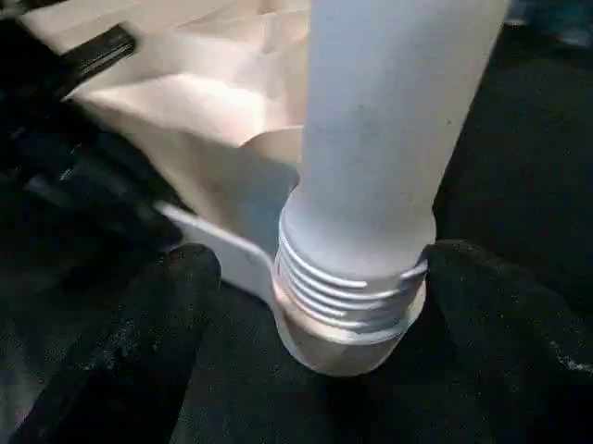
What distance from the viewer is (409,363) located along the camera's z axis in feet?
0.489

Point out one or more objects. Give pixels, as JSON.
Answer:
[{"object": "rounded corner socket", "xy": [347, 341]}]

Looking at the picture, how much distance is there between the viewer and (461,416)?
135 mm
